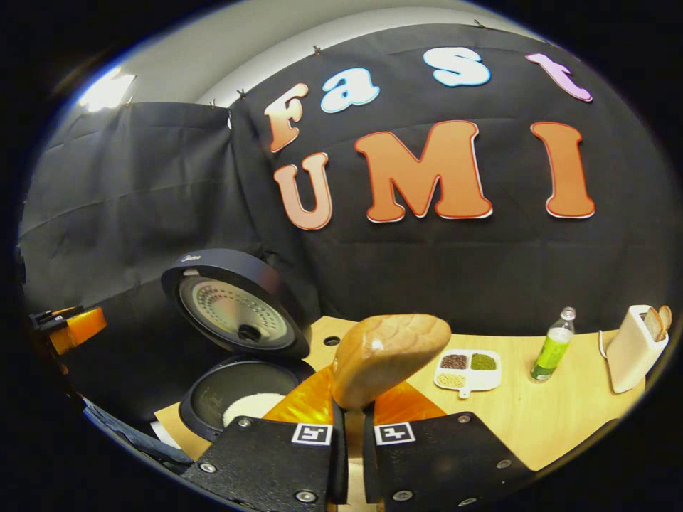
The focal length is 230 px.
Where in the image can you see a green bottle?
(551, 349)

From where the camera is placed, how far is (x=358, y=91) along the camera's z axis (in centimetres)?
57.8

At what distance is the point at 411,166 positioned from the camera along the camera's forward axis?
1.884 ft

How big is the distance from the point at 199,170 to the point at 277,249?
2.051 ft

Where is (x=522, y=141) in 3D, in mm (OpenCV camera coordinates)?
(466, -346, 377)

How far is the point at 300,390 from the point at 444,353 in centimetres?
53.6

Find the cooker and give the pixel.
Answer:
(242,399)

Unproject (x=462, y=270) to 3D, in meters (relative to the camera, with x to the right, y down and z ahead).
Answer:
(0.338, 0.045, 0.577)

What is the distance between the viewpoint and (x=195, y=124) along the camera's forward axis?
0.848 meters

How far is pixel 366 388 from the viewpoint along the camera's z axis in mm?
75

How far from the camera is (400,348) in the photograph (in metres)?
0.067

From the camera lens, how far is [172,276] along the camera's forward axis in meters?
0.244

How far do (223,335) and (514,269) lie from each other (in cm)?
70.0

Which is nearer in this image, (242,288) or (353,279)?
(242,288)

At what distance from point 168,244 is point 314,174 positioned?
0.716 metres

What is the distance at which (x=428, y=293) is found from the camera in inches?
25.78

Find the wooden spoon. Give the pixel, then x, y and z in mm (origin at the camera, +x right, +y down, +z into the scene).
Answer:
(388,355), at (15, 37, 67)

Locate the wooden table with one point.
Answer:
[533,420]

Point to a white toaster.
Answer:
(633, 349)

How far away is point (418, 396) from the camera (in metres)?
0.088

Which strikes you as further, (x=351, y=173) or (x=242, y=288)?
(x=351, y=173)

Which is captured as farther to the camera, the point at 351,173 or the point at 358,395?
the point at 351,173
